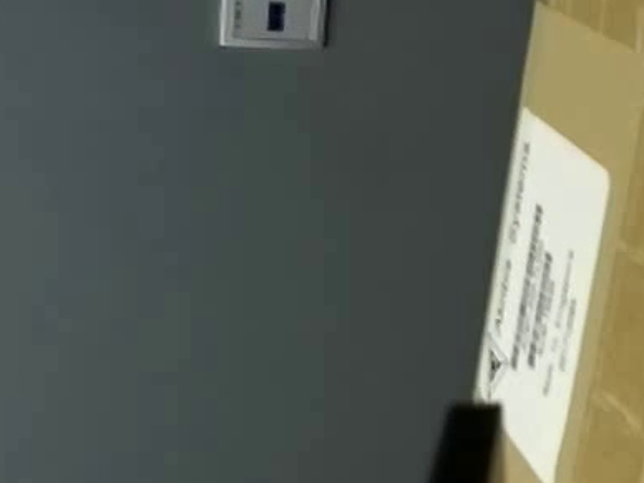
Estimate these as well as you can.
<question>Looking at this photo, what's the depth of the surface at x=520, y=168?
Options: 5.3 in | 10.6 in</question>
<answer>10.6 in</answer>
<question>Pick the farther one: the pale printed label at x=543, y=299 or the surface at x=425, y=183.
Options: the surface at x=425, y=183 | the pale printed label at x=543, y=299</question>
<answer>the surface at x=425, y=183</answer>
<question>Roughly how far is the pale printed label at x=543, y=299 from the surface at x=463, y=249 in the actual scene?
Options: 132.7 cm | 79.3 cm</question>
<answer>132.7 cm</answer>
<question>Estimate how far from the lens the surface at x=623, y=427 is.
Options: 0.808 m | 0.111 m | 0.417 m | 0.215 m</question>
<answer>0.215 m</answer>
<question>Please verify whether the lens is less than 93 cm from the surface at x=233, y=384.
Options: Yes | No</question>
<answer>No</answer>
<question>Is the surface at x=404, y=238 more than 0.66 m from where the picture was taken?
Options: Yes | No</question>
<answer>Yes</answer>
